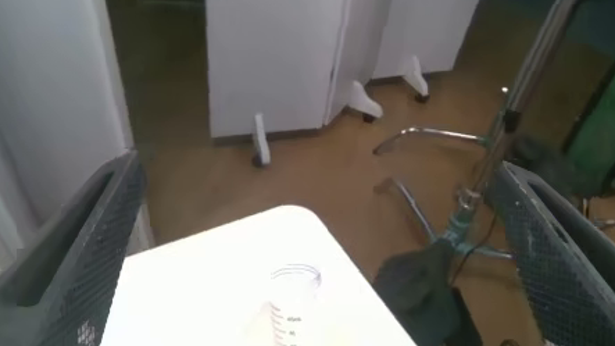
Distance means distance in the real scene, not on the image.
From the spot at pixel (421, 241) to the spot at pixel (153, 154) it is 0.89 metres.
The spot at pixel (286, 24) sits 1.31 metres from the camera.
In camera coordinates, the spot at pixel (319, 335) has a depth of 0.24 metres.
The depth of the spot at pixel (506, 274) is 1.30 metres.
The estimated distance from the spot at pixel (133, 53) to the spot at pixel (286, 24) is 0.90 metres.
